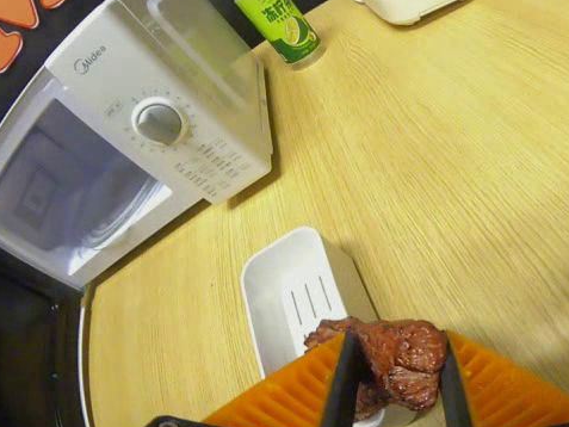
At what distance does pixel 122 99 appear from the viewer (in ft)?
0.839

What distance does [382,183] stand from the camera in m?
0.264

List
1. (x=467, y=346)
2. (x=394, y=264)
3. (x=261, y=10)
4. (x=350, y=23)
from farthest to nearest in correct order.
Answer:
(x=350, y=23)
(x=261, y=10)
(x=394, y=264)
(x=467, y=346)

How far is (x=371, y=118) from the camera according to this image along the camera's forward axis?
0.311 m

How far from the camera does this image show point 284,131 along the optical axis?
382mm

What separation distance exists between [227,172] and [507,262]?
9.06 inches

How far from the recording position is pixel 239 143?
298 millimetres

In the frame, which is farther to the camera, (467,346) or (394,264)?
(394,264)

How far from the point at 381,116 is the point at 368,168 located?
6.3 centimetres

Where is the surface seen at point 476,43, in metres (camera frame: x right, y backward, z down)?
(0.169, -0.281, -0.178)

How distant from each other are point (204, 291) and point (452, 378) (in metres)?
0.249

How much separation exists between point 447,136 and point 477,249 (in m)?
0.105

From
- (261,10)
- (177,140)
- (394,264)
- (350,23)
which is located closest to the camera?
(394,264)

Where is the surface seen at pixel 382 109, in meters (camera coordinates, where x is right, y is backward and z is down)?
(0.083, -0.309, -0.103)

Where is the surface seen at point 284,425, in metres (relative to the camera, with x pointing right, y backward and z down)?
(-0.005, -0.088, 0.065)

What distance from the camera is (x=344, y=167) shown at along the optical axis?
29.8 cm

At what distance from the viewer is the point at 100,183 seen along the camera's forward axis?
46.4 cm

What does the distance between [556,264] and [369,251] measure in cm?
11.6

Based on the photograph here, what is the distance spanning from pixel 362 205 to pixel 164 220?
0.221m

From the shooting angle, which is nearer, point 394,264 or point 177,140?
point 394,264

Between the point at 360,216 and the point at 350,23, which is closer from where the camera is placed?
the point at 360,216

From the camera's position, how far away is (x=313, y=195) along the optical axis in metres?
0.302

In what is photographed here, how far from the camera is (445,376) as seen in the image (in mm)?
107
